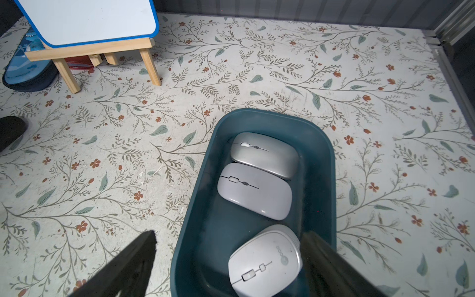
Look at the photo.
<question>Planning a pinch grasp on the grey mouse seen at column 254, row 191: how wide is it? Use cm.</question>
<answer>5.6</answer>
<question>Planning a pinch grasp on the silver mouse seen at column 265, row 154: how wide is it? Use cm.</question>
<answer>5.4</answer>
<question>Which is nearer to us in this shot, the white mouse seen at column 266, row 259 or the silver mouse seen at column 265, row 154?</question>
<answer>white mouse</answer>
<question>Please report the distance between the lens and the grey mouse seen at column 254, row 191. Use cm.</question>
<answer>23.8</answer>
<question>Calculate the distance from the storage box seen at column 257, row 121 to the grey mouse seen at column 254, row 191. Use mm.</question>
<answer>104</answer>
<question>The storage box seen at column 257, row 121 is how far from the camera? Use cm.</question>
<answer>27.1</answer>
